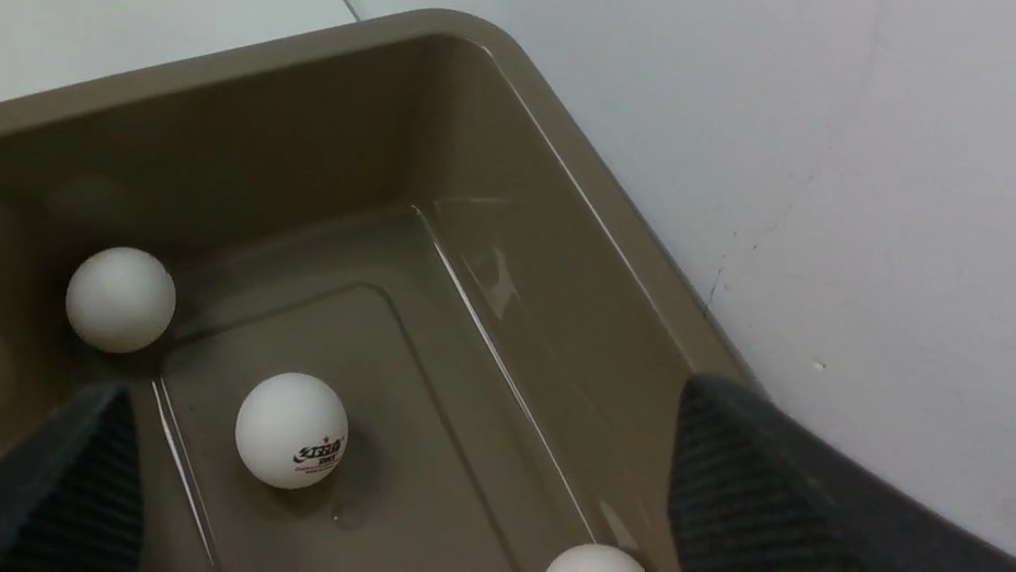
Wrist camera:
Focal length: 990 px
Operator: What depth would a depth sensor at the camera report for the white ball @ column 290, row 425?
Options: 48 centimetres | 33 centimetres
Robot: 33 centimetres
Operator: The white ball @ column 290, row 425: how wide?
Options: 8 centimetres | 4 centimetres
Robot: 4 centimetres
